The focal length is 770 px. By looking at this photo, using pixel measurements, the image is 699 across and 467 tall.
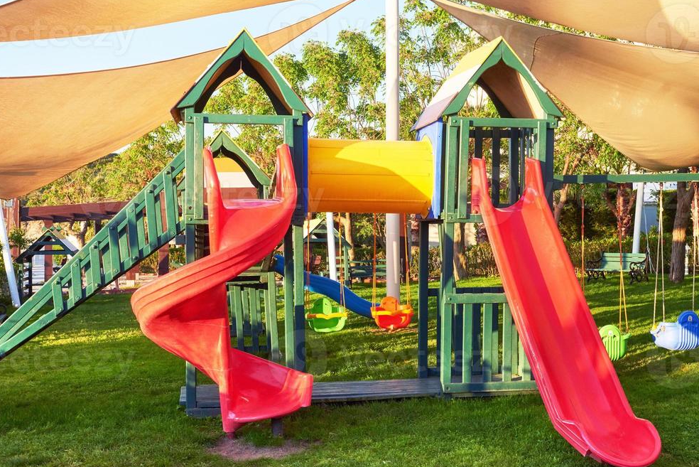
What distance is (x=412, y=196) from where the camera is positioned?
296 inches

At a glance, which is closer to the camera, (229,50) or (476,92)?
(229,50)

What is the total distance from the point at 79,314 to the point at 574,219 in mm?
16174

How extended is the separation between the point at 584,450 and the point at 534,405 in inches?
73.4

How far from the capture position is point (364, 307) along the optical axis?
12.7 metres

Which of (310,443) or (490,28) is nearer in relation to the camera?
(310,443)

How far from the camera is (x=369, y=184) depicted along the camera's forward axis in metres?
7.34

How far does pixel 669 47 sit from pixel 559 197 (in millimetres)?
14647

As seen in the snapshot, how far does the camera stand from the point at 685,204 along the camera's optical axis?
18211 mm

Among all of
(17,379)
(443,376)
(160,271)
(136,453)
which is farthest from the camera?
(160,271)

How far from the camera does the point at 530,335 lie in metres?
5.71

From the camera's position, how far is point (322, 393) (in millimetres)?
7075

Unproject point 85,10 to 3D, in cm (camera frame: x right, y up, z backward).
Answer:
(-245, 207, -709)

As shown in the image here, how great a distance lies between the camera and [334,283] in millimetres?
13018

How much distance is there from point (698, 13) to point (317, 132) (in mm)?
15675

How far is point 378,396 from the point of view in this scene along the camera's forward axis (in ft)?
23.3

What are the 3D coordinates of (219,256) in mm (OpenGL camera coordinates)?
(-929, -161, -5473)

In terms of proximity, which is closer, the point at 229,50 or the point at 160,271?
the point at 229,50

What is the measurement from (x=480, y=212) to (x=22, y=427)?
169 inches

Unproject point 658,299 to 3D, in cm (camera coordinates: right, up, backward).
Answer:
(586, -125, -1464)

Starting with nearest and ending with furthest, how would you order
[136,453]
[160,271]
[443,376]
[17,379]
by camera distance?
[136,453] < [443,376] < [17,379] < [160,271]

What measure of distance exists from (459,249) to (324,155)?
1378 centimetres

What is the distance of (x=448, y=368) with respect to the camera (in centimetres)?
713
